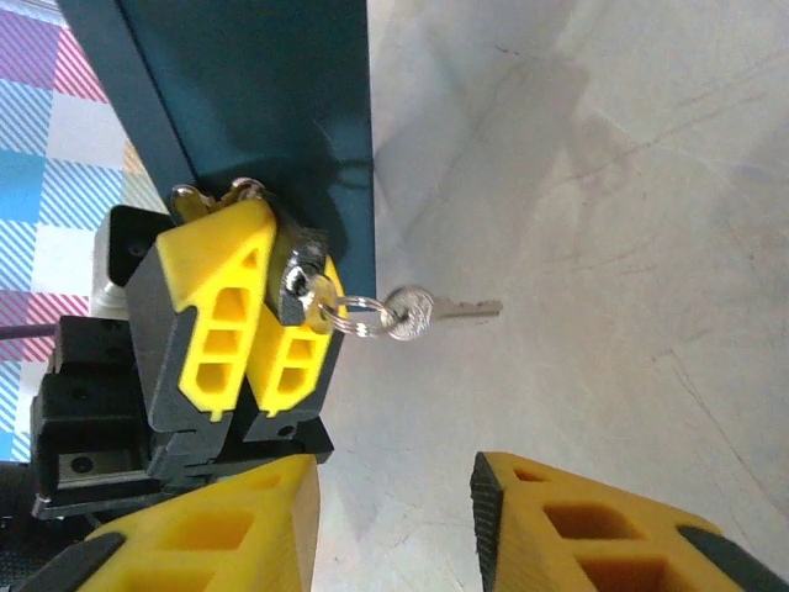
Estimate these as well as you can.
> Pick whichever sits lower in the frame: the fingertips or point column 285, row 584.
point column 285, row 584
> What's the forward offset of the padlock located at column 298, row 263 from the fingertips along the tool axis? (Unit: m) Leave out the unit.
0.059
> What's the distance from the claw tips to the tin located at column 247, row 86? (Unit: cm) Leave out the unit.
11.2
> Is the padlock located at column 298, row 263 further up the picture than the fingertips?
yes
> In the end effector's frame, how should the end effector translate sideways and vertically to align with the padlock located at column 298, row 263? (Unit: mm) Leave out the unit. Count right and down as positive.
-27, -21
